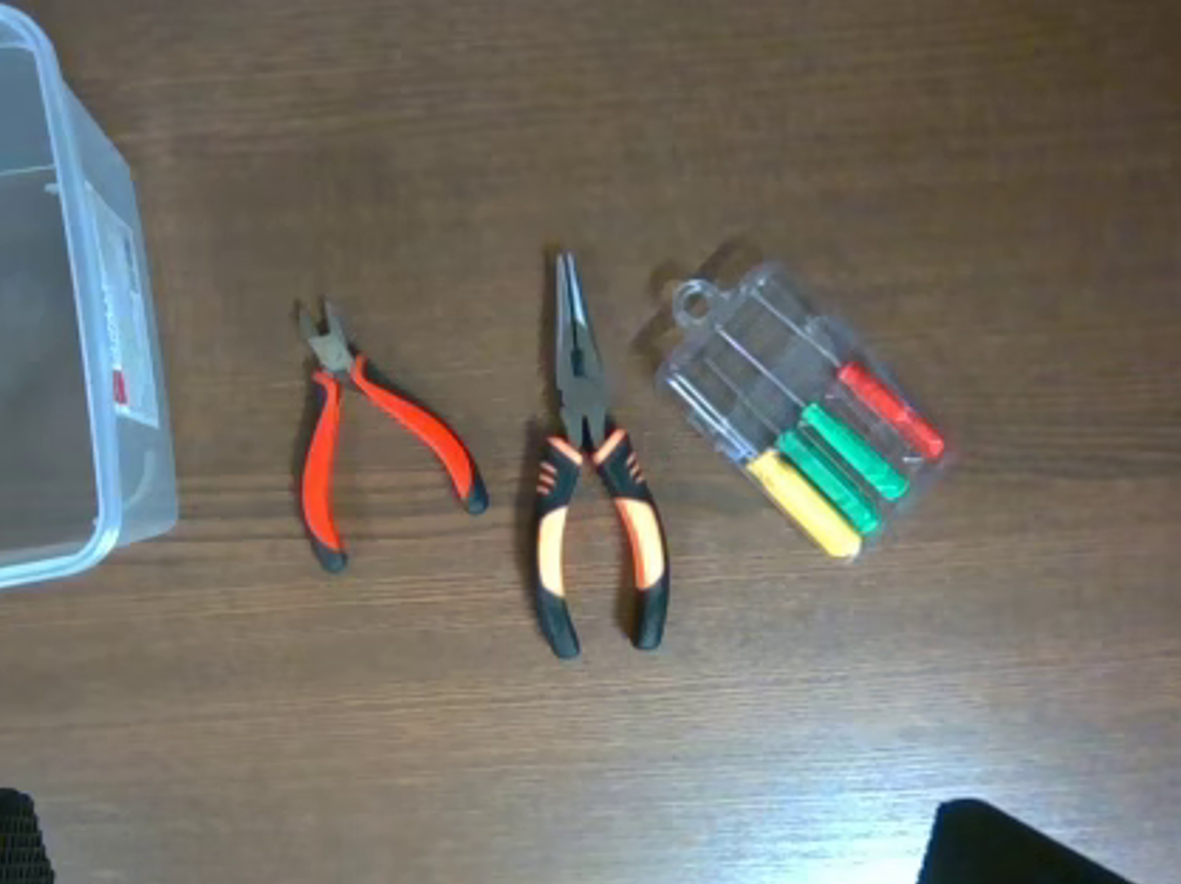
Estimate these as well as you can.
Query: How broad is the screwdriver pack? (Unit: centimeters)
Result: around 7.6 centimetres
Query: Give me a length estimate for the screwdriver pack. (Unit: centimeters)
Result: around 13.5 centimetres
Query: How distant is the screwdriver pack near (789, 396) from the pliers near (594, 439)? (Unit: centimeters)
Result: around 8.6 centimetres
